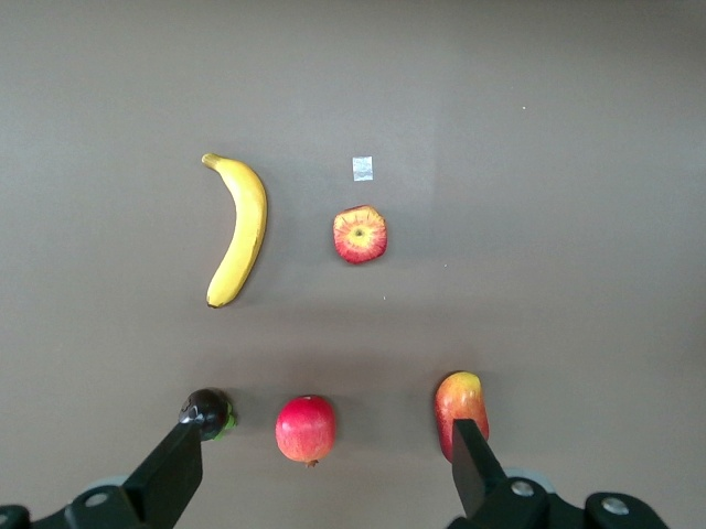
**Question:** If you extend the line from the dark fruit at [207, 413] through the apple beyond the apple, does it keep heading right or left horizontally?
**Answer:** right

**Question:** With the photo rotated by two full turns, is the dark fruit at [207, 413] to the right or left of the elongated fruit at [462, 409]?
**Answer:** left

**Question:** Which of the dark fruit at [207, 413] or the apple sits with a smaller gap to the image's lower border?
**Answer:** the dark fruit

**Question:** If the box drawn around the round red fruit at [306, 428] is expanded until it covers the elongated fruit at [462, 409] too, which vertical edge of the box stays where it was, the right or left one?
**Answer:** left

